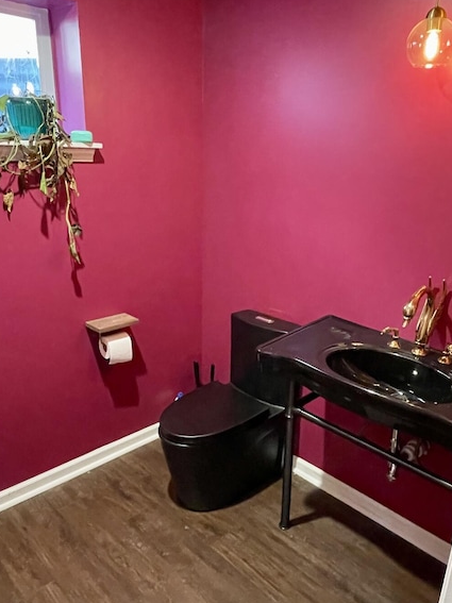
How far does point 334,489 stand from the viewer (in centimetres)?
223

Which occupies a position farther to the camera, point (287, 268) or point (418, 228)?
point (287, 268)

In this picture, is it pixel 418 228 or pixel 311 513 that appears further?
pixel 311 513

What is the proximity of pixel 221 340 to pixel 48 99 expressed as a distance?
139 cm

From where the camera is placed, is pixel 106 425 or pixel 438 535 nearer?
pixel 438 535

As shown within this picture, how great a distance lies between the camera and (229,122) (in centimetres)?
233

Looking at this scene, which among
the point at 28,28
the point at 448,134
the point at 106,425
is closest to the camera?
the point at 448,134

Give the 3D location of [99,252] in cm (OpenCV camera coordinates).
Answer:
(-56, -21, 223)

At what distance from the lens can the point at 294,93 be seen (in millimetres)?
2035

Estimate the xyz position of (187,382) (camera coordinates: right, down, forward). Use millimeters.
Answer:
(-213, 458, 2753)

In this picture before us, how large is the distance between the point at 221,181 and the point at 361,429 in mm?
1332

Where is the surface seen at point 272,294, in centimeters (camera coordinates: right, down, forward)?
(22, -3, 232)

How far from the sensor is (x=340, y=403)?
1.62 m

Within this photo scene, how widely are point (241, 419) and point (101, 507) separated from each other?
752 millimetres

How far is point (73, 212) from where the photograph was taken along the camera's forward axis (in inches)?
82.6

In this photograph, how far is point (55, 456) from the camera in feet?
7.51

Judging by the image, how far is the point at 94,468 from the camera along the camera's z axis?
95.2 inches

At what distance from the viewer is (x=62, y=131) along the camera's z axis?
195cm

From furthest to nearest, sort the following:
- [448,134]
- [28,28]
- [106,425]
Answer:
[106,425] > [28,28] > [448,134]

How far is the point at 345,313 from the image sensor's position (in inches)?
80.9

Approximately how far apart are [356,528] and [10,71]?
2362 mm

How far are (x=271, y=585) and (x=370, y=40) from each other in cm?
199

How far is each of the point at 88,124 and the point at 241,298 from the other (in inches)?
40.8
